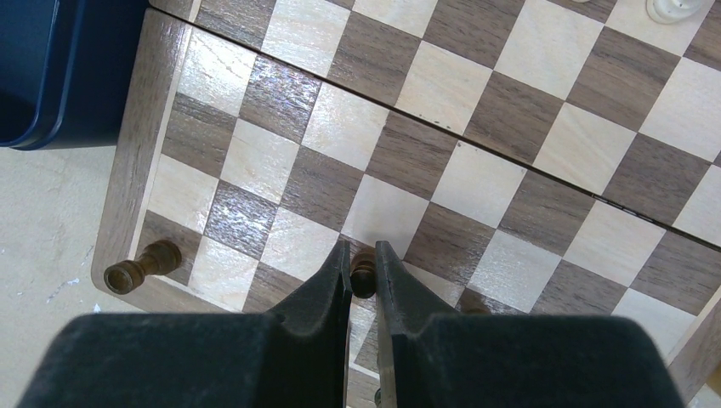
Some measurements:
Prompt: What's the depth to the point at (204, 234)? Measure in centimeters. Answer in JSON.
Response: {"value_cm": 17.7}

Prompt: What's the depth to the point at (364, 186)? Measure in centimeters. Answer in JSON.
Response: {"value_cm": 16.1}

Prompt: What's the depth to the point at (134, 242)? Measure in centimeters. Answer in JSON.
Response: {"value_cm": 18.4}

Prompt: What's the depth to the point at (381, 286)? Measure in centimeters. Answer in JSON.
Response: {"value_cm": 9.7}

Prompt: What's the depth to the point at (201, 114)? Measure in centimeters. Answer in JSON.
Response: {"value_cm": 16.4}

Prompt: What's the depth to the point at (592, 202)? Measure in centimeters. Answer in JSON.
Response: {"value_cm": 15.0}

